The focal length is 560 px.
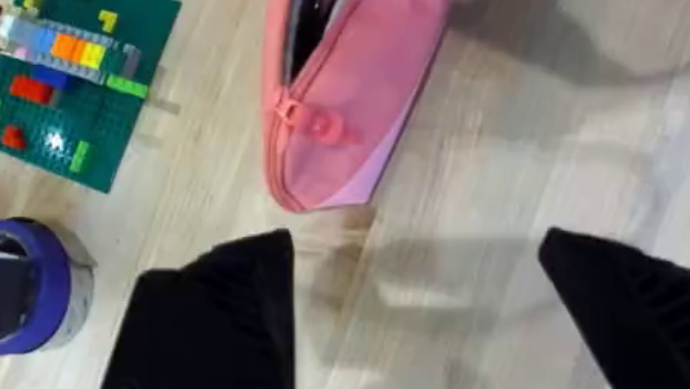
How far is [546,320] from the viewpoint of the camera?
0.343m

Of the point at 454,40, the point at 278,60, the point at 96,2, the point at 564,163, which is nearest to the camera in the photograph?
the point at 278,60

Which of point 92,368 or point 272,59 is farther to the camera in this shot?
point 92,368

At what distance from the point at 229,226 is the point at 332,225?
0.247 feet

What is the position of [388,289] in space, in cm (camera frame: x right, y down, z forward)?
(2.7, 6.1, 36.4)

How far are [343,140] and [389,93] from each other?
1.59 inches

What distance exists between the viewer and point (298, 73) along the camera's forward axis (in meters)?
0.304

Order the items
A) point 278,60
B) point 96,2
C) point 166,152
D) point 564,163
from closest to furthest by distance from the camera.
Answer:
point 278,60
point 564,163
point 166,152
point 96,2

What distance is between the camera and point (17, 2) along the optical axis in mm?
459

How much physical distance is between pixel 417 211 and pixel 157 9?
0.848ft

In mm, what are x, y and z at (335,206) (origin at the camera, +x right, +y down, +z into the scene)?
(-6, 8, 366)

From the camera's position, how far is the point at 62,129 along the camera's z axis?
0.432m

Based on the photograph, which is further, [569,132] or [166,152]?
[166,152]

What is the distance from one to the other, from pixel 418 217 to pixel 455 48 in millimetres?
115

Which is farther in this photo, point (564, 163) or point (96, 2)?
point (96, 2)

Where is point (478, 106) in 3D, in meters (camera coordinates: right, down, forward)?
(0.085, -0.056, 0.372)

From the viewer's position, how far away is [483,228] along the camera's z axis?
35.9 centimetres

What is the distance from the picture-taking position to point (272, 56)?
302mm

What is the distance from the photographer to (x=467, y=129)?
14.59 inches

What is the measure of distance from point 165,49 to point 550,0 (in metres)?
0.276

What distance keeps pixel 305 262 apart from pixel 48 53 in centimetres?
23.2

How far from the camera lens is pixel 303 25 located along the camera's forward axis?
367mm

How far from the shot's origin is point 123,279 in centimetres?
40.4
